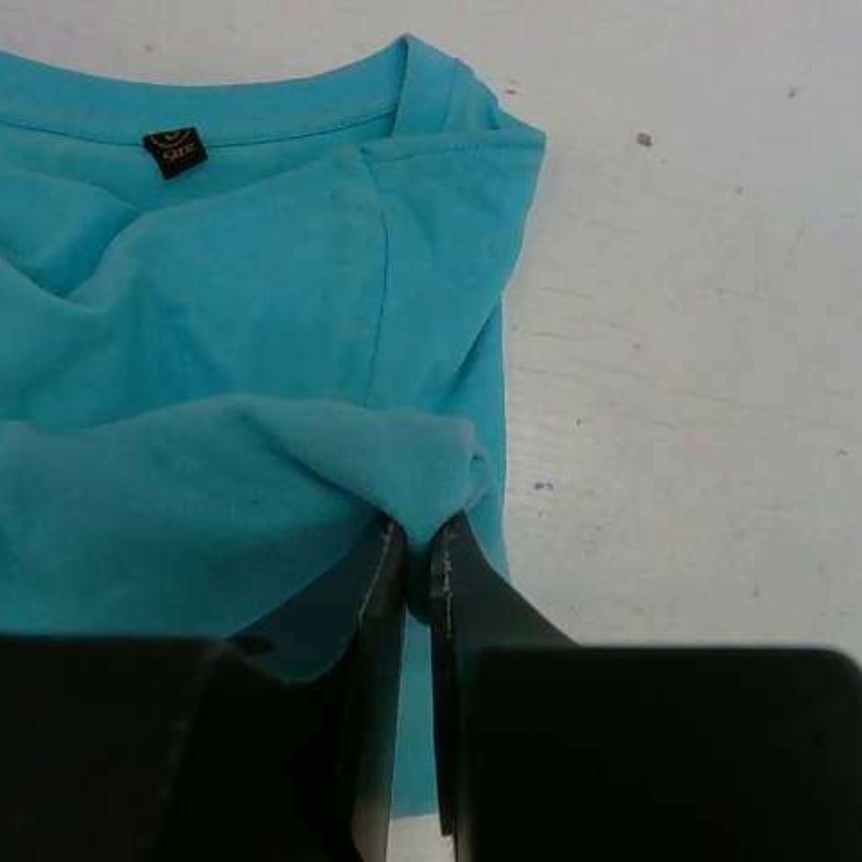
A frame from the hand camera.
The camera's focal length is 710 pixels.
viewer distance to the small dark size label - 223 millimeters
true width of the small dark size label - 15 millimeters
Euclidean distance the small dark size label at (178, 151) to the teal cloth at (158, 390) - 78 millimeters
